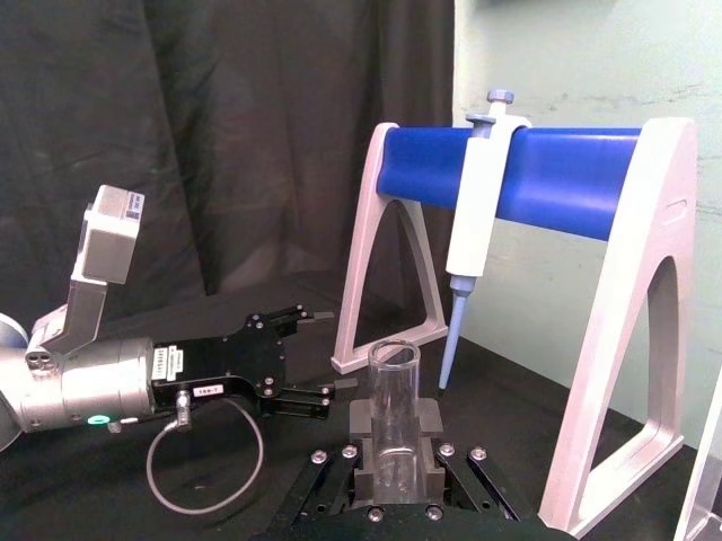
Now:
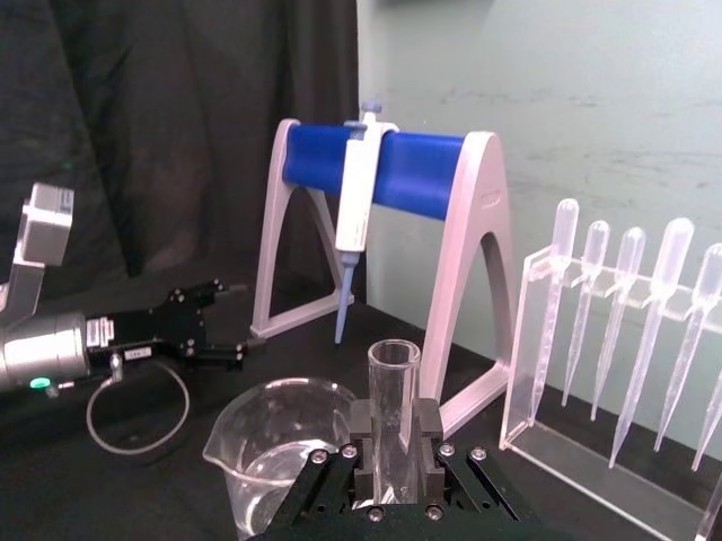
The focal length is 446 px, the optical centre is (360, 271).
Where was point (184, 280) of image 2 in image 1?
[262, 301]
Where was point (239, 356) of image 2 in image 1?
[325, 401]
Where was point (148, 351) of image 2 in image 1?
[219, 388]
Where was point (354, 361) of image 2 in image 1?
[455, 408]
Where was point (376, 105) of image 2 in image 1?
[506, 94]
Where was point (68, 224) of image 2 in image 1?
[133, 235]
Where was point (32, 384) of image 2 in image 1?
[90, 421]
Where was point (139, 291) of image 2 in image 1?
[215, 310]
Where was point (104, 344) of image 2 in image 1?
[171, 377]
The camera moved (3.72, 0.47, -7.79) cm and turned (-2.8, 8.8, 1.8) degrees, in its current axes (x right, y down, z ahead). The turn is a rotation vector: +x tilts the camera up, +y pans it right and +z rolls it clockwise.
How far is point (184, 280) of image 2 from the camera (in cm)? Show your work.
In image 1: (262, 301)
Lens distortion: small
Corrected for the turn = (262, 301) rotated by (2.8, -8.8, -1.8) degrees = (188, 284)
Disparity in x = 188 - 184 = 4 px, too small to triangulate
Depth ≈ 78.1 cm
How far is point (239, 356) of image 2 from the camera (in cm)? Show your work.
In image 1: (325, 401)
Lens distortion: small
Corrected for the turn = (325, 401) rotated by (2.8, -8.8, -1.8) degrees = (259, 382)
Disparity in y = 382 - 356 = 26 px
Pixels from centre = 382 - 271 = 111 px
Depth = (focal length * move down - pixels from centre * move ahead) / disparity = (446 * 0.47 - 111 * (-7.79)) / 26 = (209.62 - (-864.69)) / 26 = 1074.31 / 26 = 41.3 cm
